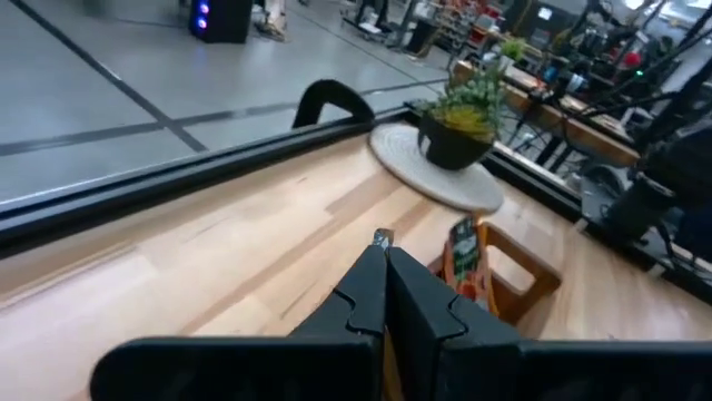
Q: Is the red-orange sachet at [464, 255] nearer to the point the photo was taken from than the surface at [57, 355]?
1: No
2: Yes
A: 1
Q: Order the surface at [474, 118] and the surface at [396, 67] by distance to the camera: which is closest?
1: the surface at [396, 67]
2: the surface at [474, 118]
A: 2
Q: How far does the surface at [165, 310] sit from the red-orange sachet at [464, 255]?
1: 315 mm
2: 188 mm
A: 2
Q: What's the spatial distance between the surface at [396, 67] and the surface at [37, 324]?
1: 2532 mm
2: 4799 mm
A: 2
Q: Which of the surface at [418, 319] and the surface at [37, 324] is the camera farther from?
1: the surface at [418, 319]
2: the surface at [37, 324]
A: 2
